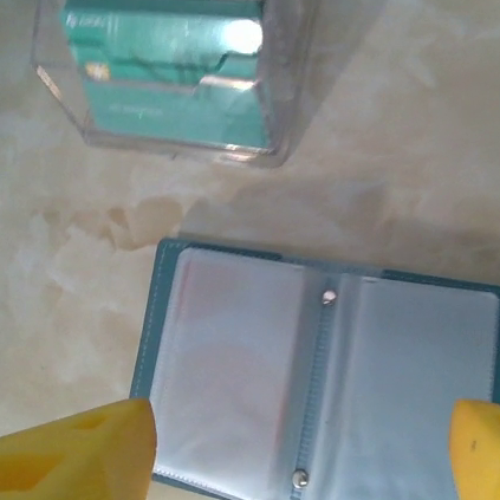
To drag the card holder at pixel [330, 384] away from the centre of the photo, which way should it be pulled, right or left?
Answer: right
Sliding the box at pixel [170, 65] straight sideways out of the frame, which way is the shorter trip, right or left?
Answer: left
